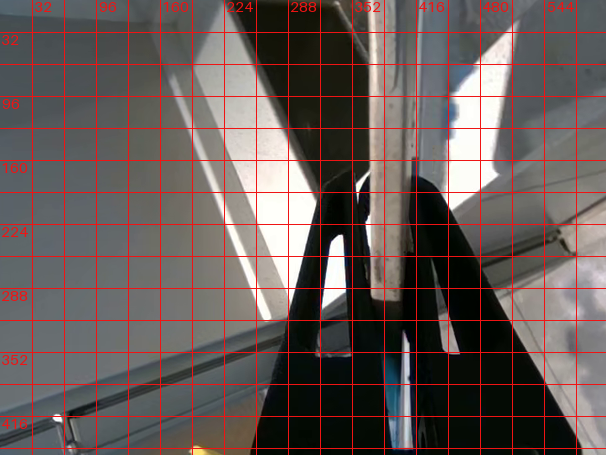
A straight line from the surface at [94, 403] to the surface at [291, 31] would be 627 mm long.
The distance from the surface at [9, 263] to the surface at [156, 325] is 199 mm.
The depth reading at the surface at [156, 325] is 756 mm.
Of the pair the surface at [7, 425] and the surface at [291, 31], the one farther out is the surface at [291, 31].
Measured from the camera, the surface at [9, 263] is 702 mm away.
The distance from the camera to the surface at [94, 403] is 702 mm.
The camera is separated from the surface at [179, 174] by 894 mm.
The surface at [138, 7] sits 941 mm from the camera.
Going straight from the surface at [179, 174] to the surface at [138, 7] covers 311 mm.
